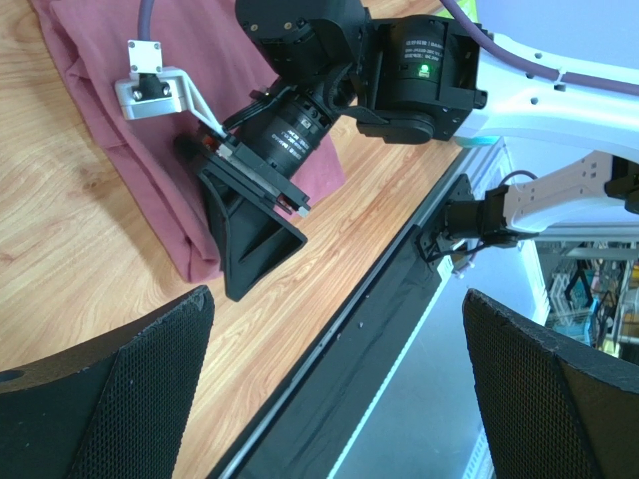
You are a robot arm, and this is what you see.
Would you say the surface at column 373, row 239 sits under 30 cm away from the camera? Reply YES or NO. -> NO
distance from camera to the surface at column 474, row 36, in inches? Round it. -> 11
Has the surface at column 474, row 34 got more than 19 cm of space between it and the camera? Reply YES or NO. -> YES
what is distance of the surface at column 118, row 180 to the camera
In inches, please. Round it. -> 14
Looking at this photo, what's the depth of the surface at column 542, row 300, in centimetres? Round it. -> 109
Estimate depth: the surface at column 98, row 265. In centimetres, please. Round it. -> 34
